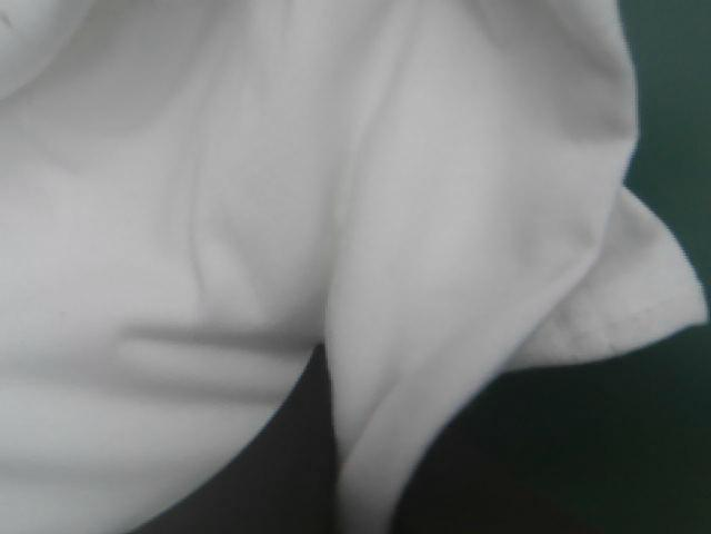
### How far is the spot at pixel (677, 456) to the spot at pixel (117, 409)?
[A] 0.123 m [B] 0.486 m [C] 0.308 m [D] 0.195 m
A

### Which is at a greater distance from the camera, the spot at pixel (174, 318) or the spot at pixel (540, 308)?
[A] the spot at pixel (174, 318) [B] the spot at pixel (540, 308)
A

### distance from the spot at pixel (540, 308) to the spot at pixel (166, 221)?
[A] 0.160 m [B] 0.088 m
B

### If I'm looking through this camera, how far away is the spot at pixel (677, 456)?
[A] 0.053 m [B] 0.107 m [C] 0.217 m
B

